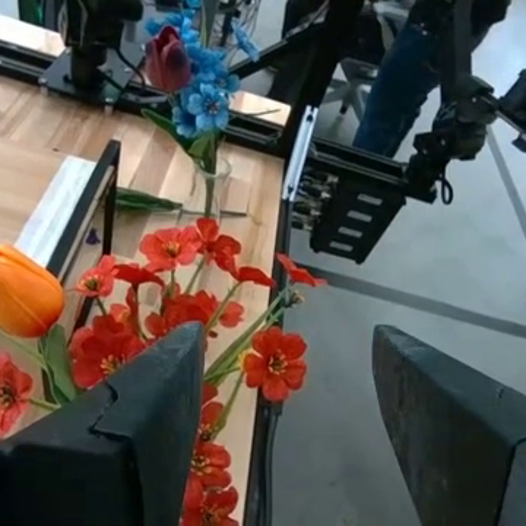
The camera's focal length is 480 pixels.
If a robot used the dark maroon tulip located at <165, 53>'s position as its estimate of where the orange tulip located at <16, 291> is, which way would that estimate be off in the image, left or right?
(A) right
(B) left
A

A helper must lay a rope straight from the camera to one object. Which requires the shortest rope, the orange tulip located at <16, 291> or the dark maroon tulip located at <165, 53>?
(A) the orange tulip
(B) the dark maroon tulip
A

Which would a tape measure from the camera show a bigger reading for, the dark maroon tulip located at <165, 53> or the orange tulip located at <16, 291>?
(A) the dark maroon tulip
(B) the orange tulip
A

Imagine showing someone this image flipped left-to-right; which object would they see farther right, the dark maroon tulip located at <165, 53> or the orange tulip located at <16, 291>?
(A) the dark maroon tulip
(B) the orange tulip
B

